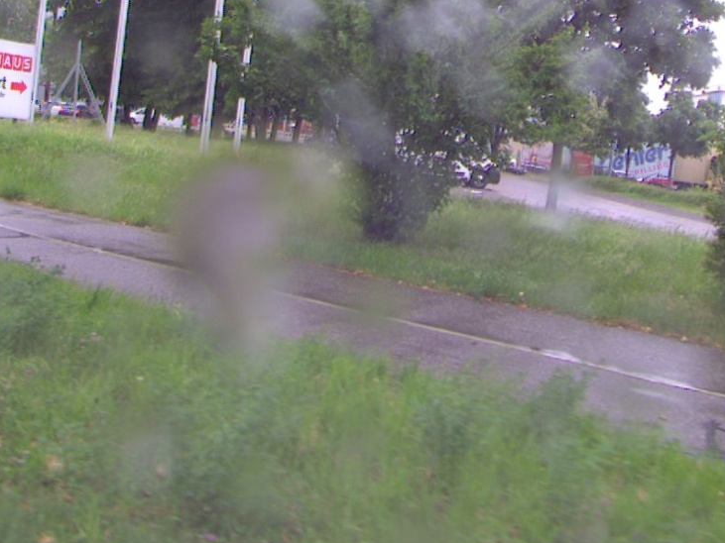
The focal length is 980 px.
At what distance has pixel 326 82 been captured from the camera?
37.9 feet

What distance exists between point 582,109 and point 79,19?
43.9 meters

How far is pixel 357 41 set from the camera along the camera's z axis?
473 inches

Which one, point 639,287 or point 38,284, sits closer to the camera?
point 38,284

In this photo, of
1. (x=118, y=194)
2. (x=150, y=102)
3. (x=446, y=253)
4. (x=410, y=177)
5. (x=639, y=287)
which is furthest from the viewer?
(x=150, y=102)

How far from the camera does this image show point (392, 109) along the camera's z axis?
12337mm

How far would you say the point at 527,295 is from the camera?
10.1 metres

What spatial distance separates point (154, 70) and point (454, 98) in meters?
38.9

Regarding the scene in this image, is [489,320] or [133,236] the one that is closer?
[489,320]

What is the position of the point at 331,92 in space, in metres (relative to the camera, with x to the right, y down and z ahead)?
(-0.36, -2.04, 11.51)

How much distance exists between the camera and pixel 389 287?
1026 cm

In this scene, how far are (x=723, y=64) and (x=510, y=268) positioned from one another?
1002cm

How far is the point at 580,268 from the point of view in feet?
41.9

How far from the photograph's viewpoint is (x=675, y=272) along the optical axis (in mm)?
12419

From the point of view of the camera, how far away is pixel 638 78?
752 inches

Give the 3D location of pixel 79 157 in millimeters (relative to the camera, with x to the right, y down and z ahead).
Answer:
(-5229, -2081, 18469)

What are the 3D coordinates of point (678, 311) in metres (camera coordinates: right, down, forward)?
(3.33, 0.41, 10.17)

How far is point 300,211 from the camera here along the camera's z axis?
16.2m

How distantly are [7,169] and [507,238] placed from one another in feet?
28.1

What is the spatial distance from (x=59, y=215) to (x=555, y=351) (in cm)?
801

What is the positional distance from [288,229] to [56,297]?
6.82 metres

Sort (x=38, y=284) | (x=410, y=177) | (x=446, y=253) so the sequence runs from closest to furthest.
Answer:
1. (x=38, y=284)
2. (x=446, y=253)
3. (x=410, y=177)

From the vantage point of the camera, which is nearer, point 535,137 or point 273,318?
point 273,318
